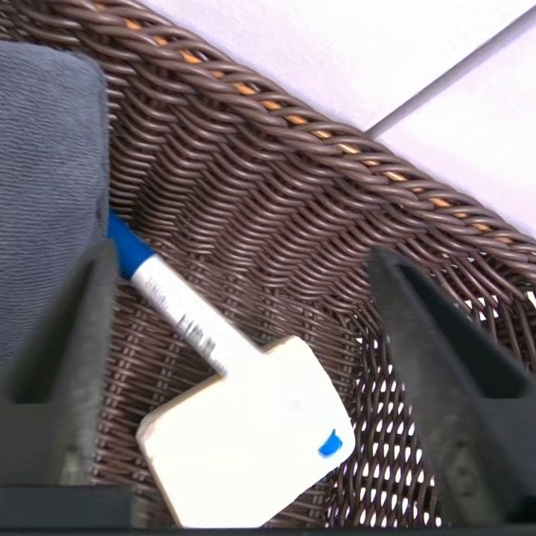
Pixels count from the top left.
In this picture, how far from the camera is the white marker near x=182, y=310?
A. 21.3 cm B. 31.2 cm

A.

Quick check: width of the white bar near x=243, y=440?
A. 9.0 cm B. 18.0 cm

A.

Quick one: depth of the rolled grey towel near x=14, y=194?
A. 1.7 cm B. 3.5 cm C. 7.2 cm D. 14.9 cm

D.

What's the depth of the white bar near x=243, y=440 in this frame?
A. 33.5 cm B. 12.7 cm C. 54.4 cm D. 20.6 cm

D.

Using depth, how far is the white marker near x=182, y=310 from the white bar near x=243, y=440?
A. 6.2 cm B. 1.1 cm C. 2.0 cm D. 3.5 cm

A.

